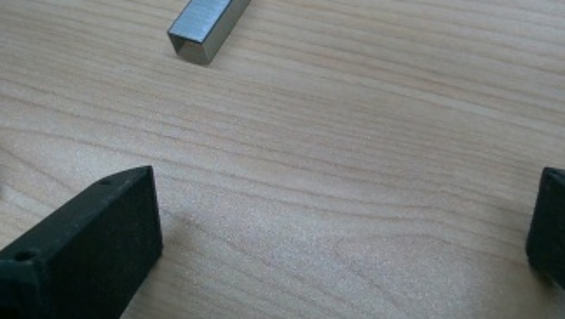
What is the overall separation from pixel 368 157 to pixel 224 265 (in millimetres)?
48

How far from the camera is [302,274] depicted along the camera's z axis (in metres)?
0.092

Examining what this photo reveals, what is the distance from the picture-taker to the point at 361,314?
8.7cm

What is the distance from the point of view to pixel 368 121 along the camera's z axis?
110 millimetres

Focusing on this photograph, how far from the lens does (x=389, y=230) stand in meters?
0.095

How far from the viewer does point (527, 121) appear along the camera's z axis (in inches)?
4.18

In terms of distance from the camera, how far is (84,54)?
129 millimetres

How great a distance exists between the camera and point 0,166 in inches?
4.42

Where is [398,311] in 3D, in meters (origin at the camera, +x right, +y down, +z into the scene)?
(0.027, 0.035, 0.087)

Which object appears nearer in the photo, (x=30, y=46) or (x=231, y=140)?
(x=231, y=140)

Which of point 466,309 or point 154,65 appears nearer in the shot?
point 466,309

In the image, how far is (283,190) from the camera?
0.336ft

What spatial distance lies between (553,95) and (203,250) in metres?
0.112

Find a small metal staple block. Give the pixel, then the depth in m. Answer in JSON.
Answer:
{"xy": [210, 14], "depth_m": 0.120}

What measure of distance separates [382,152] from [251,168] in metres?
0.037

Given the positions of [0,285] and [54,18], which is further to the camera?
[54,18]

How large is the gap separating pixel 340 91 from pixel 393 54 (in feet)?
0.075

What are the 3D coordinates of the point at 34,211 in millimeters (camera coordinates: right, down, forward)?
(-66, 14, 105)
